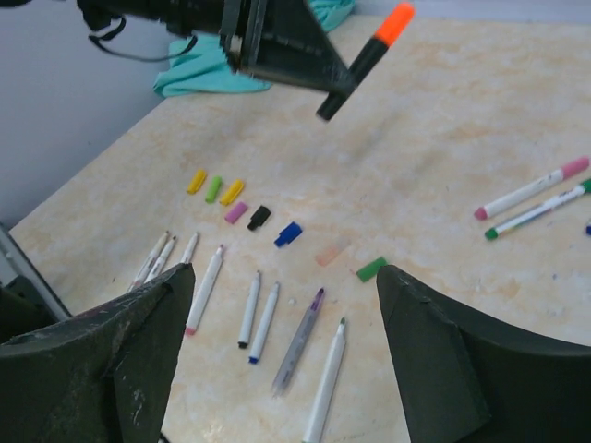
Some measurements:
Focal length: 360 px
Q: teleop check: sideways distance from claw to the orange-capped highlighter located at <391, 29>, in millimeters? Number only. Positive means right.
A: 77
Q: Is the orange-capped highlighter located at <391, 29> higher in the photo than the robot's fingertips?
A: Yes
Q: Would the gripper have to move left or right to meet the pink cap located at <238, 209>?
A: left
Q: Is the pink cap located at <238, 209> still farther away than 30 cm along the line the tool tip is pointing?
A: No
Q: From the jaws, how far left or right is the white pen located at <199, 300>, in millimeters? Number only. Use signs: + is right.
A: -98
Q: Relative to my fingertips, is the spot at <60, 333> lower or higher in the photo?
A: Lower
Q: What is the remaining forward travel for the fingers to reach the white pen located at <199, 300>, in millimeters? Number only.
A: 107
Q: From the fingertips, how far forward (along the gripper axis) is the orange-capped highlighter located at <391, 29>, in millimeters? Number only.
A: 207
